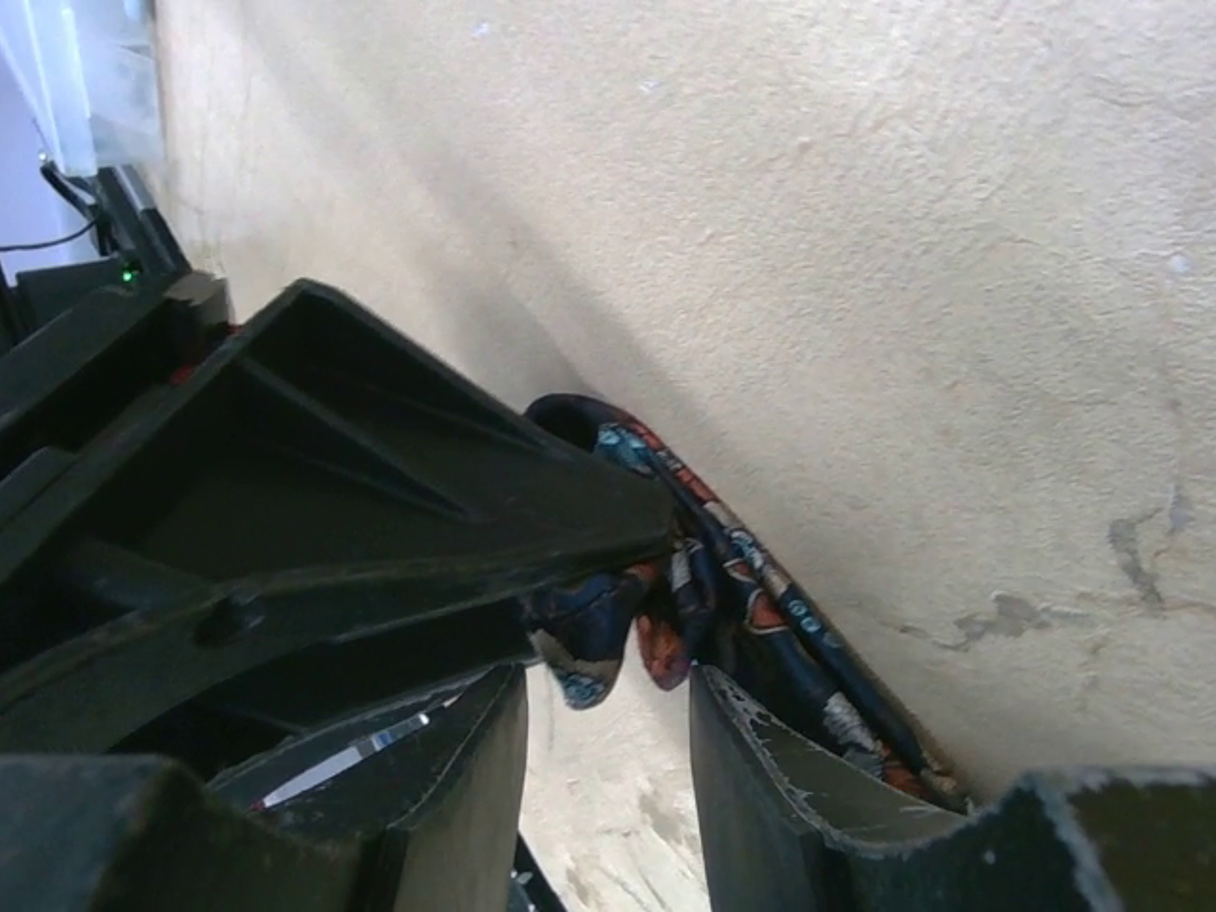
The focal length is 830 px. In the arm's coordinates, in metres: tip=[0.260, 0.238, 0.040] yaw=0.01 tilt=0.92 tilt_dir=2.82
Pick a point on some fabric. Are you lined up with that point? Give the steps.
Fabric: pixel (715, 608)
Going straight down, the gripper lands at: (702, 615)
Offset right in the image ~ 0.001 m
Offset up in the image ~ 0.001 m
Image right, in the arm's axes = (cos(yaw), sin(yaw)) = (cos(0.01), sin(0.01)) = (1.000, 0.010)
Image up, in the arm's axes = (-sin(yaw), cos(yaw)) = (-0.010, 1.000)
Move = offset right * image right + offset up * image up = 0.001 * (1.000, 0.010) + 0.001 * (-0.010, 1.000) = (0.001, 0.001) m
New position = tip + move = (0.260, 0.238) + (0.001, 0.001) = (0.261, 0.239) m
Distance to move = sqrt(0.001**2 + 0.001**2) = 0.001 m
Lined up (within 0.02 m)? 0.001 < 0.02, so yes
